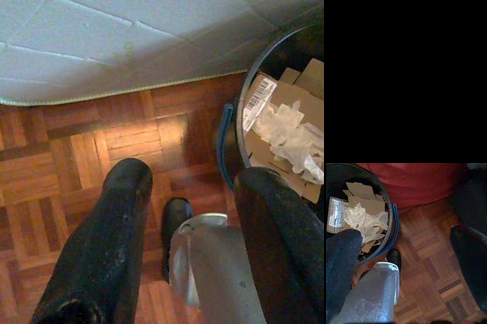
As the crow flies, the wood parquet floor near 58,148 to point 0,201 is 17.2 centimetres.
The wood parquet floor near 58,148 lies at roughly 60.7 centimetres from the camera.
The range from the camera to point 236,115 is 33.4 centimetres.
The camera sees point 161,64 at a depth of 46.1 centimetres.
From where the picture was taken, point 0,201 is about 61.0 centimetres away.
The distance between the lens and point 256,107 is 44.8 centimetres.
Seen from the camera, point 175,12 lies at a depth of 30.4 centimetres.
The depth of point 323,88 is 44.9 centimetres.
